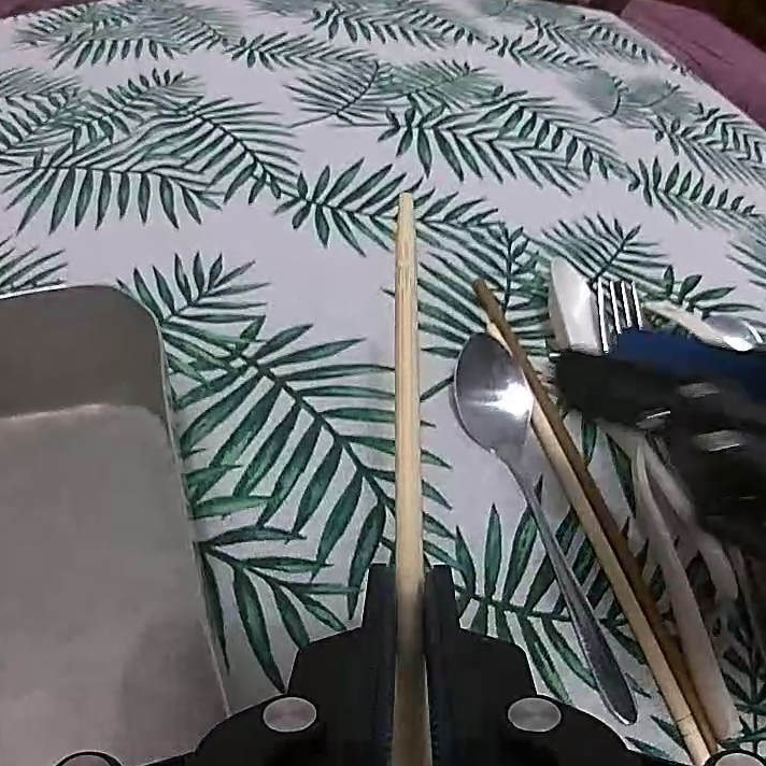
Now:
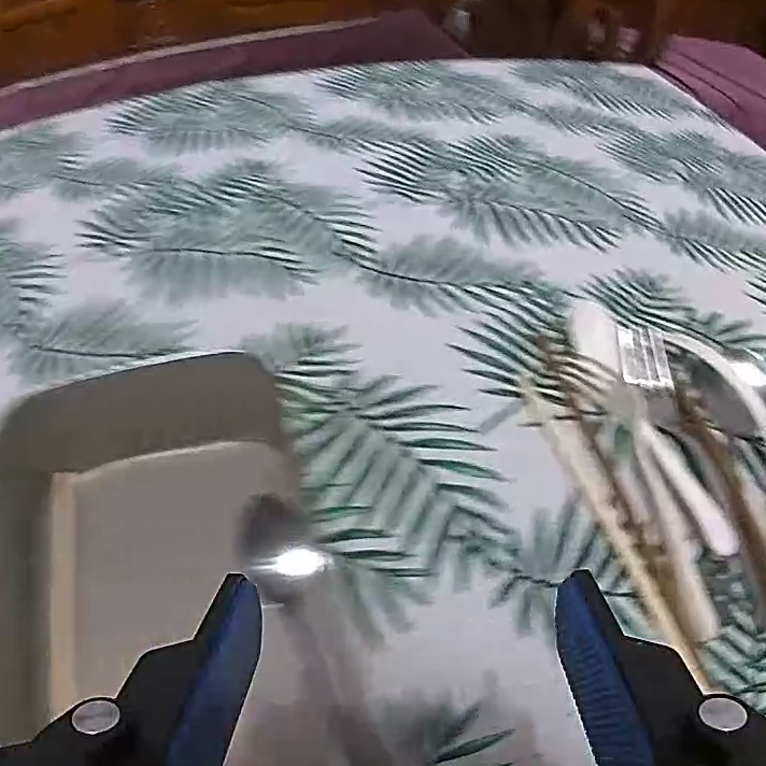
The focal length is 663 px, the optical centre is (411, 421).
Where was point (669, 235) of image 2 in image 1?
[641, 183]
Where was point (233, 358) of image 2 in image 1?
[101, 293]
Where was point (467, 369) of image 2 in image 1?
[402, 320]
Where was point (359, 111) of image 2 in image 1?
[295, 28]
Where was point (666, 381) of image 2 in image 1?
hidden
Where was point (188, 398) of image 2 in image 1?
[44, 347]
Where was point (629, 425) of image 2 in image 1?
hidden
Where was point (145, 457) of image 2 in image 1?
out of view
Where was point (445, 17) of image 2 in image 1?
out of view
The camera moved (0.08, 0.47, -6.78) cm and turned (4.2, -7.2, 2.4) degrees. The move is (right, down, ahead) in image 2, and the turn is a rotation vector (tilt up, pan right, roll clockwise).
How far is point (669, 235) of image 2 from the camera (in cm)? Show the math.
Match in image 1: (641, 183)
Lens distortion: too large to triangulate
Depth by eye: about 43.6 cm
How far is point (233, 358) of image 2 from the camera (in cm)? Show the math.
Match in image 1: (101, 293)
Lens distortion: too large to triangulate
Depth by eye: about 25.7 cm
